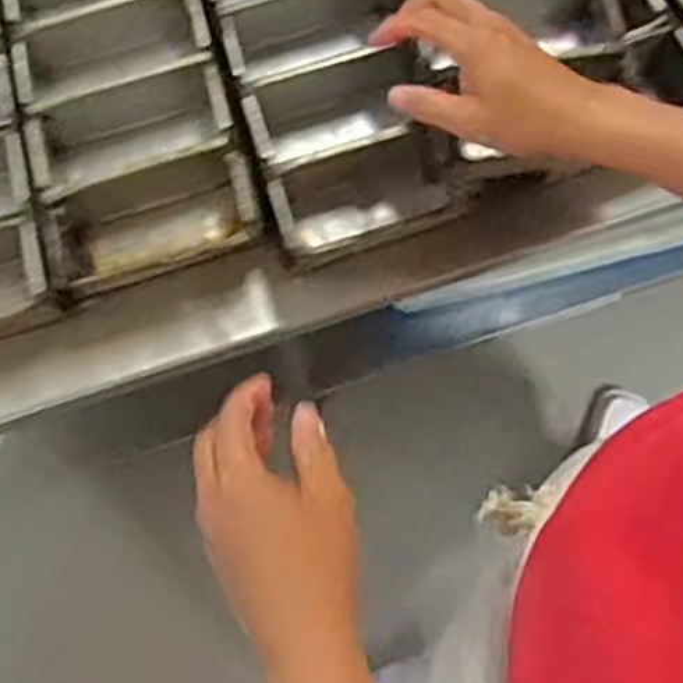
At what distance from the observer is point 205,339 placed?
71.1 cm

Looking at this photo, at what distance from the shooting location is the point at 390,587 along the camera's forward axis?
138.6cm

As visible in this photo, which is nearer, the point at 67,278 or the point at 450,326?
the point at 67,278

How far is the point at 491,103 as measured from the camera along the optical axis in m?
0.517

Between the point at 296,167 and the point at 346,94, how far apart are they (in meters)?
0.106

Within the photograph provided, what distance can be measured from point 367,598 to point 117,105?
910mm

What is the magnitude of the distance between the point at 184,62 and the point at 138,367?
25.4 cm

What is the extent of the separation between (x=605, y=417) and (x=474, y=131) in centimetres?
107.5

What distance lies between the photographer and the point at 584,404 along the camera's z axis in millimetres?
1499

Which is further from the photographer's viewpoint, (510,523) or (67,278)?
(67,278)

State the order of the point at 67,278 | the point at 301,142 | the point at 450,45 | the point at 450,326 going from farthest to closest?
the point at 450,326
the point at 301,142
the point at 67,278
the point at 450,45

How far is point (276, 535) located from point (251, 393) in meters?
0.085

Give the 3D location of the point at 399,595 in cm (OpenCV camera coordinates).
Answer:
(8.5, 37.4, 138.4)

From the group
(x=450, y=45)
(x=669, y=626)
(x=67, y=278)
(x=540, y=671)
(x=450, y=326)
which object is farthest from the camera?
(x=450, y=326)

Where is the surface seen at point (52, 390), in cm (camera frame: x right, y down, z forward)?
(-23.5, 3.8, 70.6)

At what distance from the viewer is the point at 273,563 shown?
0.458m

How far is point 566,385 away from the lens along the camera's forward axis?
1488 mm

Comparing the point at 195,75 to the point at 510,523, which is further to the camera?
the point at 195,75

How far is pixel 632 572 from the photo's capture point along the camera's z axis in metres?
0.345

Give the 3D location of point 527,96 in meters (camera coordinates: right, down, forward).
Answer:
(0.113, -0.149, 0.511)

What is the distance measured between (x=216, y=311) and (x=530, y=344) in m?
0.844

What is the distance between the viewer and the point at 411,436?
4.753 ft

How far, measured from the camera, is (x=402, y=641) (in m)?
1.356
